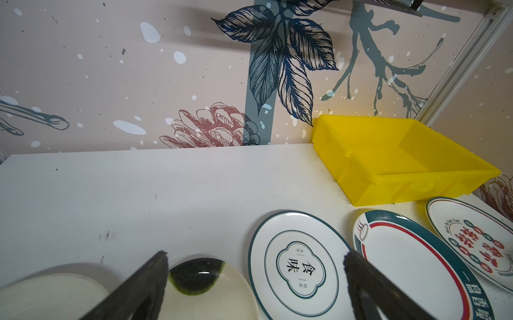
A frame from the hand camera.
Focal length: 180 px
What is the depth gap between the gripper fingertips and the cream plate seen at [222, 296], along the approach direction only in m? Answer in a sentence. In the pointing direction, the distance still to close between the jaws and the cream plate seen at [222, 296] is 0.080 m.
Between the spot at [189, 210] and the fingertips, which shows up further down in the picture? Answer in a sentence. In the picture, the fingertips appear further down.
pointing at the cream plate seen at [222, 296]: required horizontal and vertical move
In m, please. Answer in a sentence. Aligning the claw with the cream plate seen at [222, 296] in the gripper's frame takes 0.044 m left and 0.186 m down.
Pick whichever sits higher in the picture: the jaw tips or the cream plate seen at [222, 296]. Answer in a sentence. In the picture, the jaw tips appear higher than the cream plate seen at [222, 296].
